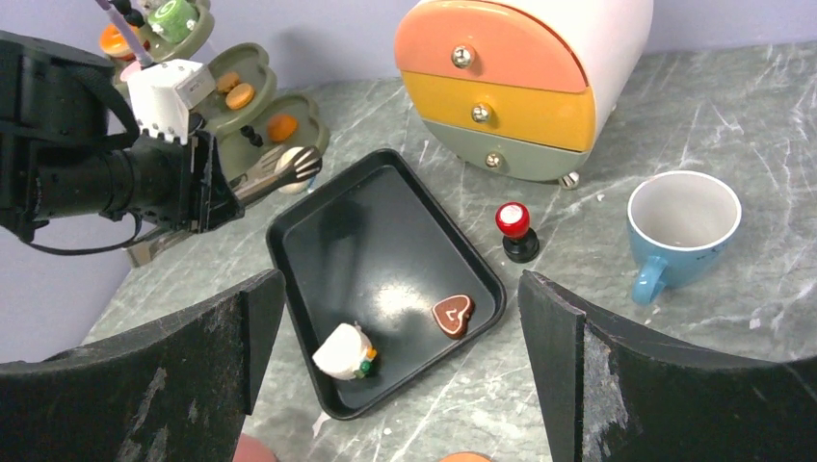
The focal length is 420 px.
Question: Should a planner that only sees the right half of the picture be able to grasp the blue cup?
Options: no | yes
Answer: yes

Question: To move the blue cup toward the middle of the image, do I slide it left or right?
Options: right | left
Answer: left

